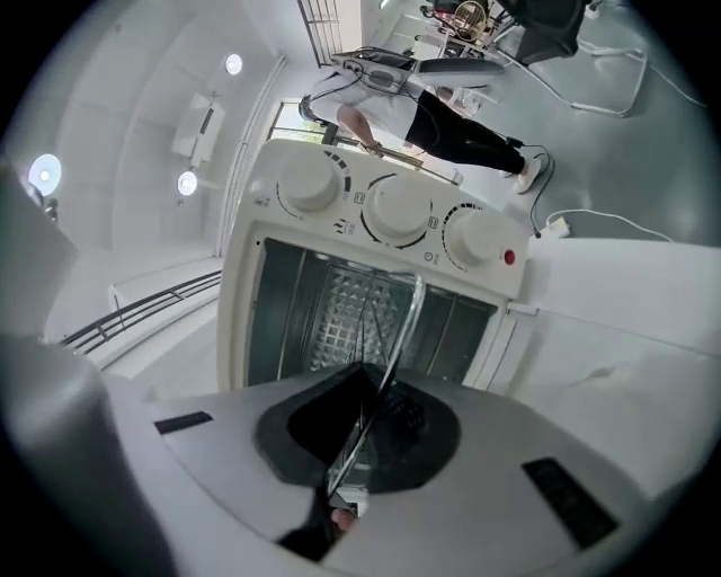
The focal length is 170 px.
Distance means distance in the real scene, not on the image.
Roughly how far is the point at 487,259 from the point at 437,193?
6.2 cm

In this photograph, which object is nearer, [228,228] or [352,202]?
[352,202]

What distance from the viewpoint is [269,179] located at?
4.13 inches

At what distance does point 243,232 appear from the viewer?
11.0cm

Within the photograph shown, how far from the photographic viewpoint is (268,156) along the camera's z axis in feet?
0.336

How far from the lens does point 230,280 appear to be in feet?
0.374

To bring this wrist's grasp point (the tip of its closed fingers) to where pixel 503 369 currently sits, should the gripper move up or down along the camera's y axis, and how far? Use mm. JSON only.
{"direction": "down", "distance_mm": 30}

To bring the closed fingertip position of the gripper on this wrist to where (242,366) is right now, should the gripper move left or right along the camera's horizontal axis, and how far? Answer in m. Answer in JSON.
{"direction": "left", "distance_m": 0.103}

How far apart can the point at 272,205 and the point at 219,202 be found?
5484 millimetres

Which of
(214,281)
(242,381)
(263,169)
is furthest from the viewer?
(214,281)

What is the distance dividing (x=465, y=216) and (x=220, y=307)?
0.205 meters

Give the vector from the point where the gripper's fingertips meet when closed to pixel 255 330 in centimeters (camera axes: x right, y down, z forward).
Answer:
(-9.7, -0.7, 3.6)

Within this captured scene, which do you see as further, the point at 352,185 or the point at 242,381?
the point at 242,381

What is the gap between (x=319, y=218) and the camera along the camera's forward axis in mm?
111

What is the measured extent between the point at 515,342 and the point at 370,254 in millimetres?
157

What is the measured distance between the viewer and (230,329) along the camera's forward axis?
119 millimetres

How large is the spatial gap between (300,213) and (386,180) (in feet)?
0.203

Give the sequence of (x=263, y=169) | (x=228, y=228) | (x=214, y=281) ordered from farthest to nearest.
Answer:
(x=228, y=228) → (x=214, y=281) → (x=263, y=169)

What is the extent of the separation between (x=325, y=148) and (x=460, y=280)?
145 millimetres

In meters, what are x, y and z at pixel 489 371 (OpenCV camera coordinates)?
(0.124, 0.088, 0.135)

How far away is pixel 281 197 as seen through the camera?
106 millimetres

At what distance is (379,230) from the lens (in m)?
0.112

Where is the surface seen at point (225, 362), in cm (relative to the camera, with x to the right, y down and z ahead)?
(-12.5, 7.2, 12.1)

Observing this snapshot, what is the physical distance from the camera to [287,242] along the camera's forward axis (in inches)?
5.06

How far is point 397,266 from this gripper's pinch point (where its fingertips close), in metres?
0.077

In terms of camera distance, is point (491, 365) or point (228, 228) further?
point (228, 228)

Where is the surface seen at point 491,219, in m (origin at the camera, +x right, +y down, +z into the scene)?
(0.101, -0.050, 0.112)
